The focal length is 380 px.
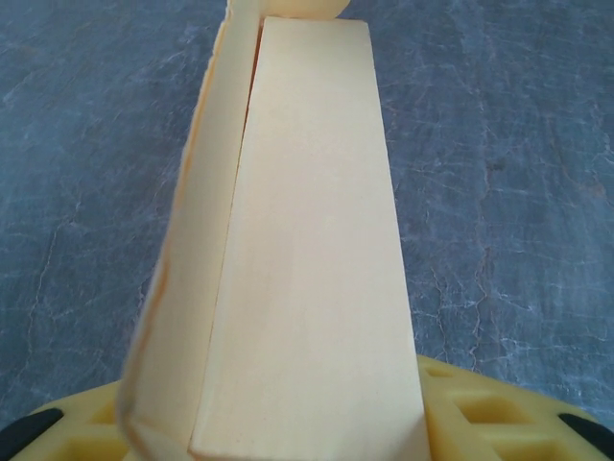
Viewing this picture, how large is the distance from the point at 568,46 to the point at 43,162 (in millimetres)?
415

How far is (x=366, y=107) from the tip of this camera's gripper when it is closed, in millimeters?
74

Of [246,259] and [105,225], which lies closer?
[246,259]

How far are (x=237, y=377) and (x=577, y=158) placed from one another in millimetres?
282

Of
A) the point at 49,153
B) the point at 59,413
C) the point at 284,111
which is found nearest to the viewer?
the point at 59,413

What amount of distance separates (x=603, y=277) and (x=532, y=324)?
0.056 metres

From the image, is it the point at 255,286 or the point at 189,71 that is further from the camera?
the point at 189,71

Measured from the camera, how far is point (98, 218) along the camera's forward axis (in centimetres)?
21.4

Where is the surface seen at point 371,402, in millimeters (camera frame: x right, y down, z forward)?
(12, 29, 65)

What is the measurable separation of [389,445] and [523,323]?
16.5cm

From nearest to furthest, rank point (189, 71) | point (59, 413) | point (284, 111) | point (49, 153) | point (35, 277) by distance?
point (59, 413), point (284, 111), point (35, 277), point (49, 153), point (189, 71)

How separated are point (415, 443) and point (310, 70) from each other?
0.342 feet

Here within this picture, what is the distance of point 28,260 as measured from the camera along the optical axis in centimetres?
19.9

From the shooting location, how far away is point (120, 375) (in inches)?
6.77

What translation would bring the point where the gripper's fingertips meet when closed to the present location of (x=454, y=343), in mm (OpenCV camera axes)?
(74, 21, 92)

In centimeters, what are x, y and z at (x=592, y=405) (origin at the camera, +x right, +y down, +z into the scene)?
(13.4, 8.1, 17.3)

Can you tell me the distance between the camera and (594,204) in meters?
0.234

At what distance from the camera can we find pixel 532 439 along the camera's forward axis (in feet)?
0.189

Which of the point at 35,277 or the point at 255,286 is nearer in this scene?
the point at 255,286

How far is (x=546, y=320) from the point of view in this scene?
194 millimetres

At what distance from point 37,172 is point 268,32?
0.601 ft

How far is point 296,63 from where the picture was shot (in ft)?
0.396

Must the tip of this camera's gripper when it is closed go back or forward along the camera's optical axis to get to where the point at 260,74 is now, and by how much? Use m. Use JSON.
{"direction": "forward", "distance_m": 0.021}

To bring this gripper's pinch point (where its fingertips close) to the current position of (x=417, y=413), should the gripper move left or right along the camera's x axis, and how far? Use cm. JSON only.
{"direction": "right", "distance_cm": 1.9}

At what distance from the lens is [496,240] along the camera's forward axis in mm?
217

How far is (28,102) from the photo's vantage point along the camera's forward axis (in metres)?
0.259

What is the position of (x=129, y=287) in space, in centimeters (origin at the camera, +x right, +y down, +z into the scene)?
(-8.9, 2.9, 19.4)
